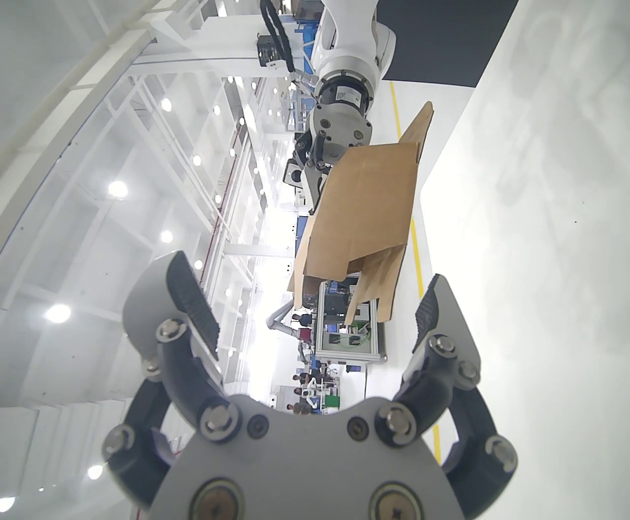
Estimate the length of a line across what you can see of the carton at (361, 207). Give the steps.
Physical size: about 8.0 cm
Edge pixels: (320, 198), (411, 219)
Apparent size = sqrt((411 - 320)^2 + (219 - 198)^2) = 93 px
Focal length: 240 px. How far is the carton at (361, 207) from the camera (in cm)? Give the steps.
Distance = focal length * physical size / apparent size = 240 * 8.0 / 93 = 20.6 cm
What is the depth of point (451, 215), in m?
0.51
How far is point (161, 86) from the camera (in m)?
4.96
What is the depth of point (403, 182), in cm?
19.3
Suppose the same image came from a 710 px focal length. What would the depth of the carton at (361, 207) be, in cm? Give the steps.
Distance = focal length * physical size / apparent size = 710 * 8.0 / 93 = 61.1 cm
